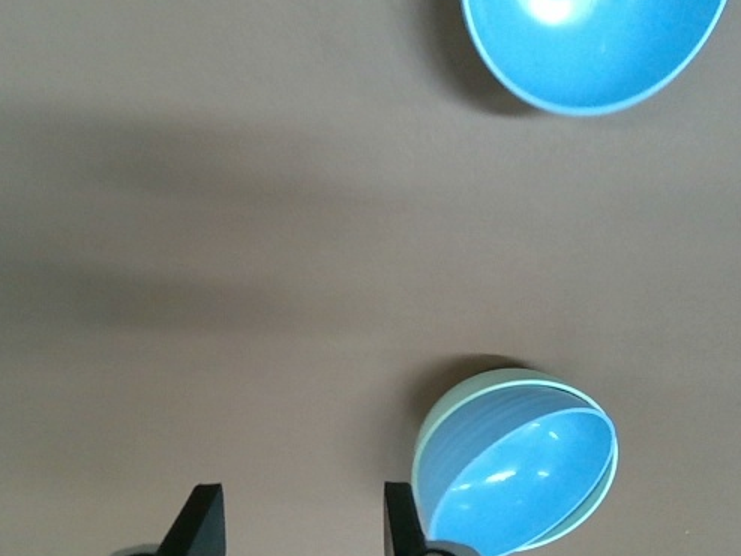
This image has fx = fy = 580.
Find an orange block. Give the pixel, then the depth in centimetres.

I can't find the orange block in this picture.

